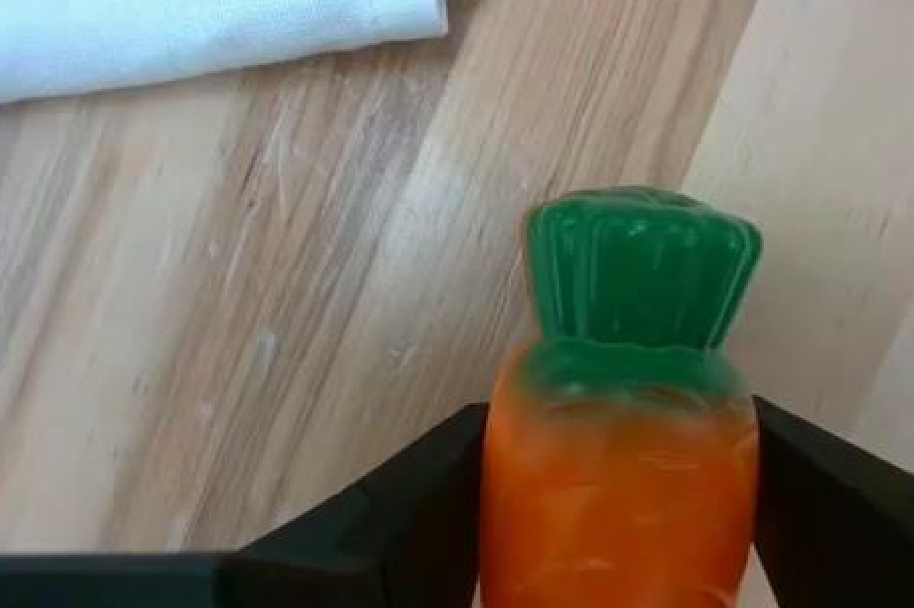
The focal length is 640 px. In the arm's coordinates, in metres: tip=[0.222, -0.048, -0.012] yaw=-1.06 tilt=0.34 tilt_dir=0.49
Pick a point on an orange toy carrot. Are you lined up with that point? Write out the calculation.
Orange toy carrot: at (620, 488)
Where the gripper would land: (608, 428)
Gap right in the picture ≈ -0.001 m
Gap up in the picture ≈ -0.002 m
Picture right, in the arm's axes = (cos(yaw), sin(yaw)) = (cos(-1.06), sin(-1.06)) = (0.489, -0.872)
Picture up, in the arm's axes = (-sin(yaw), cos(yaw)) = (0.872, 0.489)
Move = gap right × picture right + gap up × picture up = -0.001 × (0.489, -0.872) + (-0.002) × (0.872, 0.489) = (-0.002, 0.000) m
New position = tip + move = (0.222, -0.048) + (-0.002, 0.000) = (0.220, -0.048) m
Length of the move = √((-0.002)² + 0.000²) = 0.002 m
Lined up (within 0.02 m)? 0.002 < 0.02, so yes
